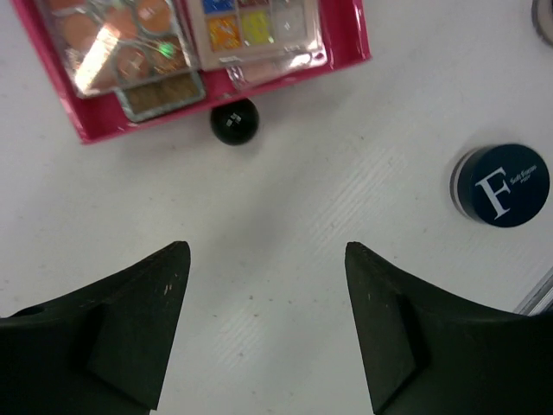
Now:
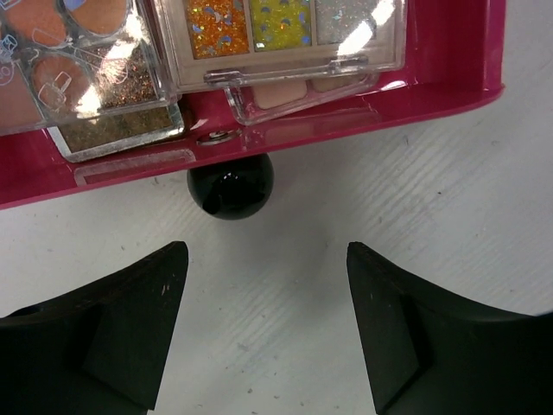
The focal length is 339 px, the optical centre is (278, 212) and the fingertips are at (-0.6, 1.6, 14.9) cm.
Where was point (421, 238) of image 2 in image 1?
[354, 168]
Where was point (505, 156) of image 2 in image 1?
[398, 110]
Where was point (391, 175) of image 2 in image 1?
[330, 129]
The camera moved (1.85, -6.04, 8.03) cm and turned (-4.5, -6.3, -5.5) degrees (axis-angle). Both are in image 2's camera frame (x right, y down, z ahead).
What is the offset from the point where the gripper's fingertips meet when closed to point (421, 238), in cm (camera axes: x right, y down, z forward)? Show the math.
Match in image 1: (354, 168)
Lens distortion: small
Without the rotation = (354, 168) rotated by (4.5, 6.3, 5.5) degrees = (401, 148)
Shift in y = 148 − 238 = -90 px
Pixels from centre = 148 − 212 = -64 px
Depth = (focal length × move down − pixels from centre × move ahead) ÷ shift = (339 × (-6.04) − (-64) × 8.03) ÷ (-90) = (-2047.56 − (-513.92)) ÷ (-90) = -1533.64 ÷ (-90) = 17.0 cm
Right of the camera = (x − centre x) × depth ÷ focal length = (421 − 278) × 17.0 ÷ 339 = 7.2 cm
Down from the camera = (y − centre y) × depth ÷ focal length = (238 − 212) × 17.0 ÷ 339 = 1.3 cm
Offset = (right, down, depth) − fingertips = (7.2, 1.3, 17.0) − (-0.6, 1.6, 14.9) = (7.8, -0.3, 2.1) cm
Is that point where the fingertips would close? no
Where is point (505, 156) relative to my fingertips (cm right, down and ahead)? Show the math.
Match in image 1: (398, 110)
Lens distortion: small
Without the rotation = (398, 110) rotated by (4.5, 6.3, 5.5) degrees = (457, 89)
Shift in y = 89 − 156 = -67 px
Pixels from centre = 89 − 212 = -123 px
Depth = (focal length × move down − pixels from centre × move ahead) ÷ shift = (339 × (-6.04) − (-123) × 8.03) ÷ (-67) = (-2047.56 − (-987.69)) ÷ (-67) = -1059.87 ÷ (-67) = 15.8 cm
Right of the camera ≈ 10.7 cm
Down from the camera ≈ -2.7 cm
Offset = (right, down, depth) − fingertips = (10.7, -2.7, 15.8) − (-0.6, 1.6, 14.9) = (11.3, -4.3, 0.9) cm
Is that point where the fingertips would close? no
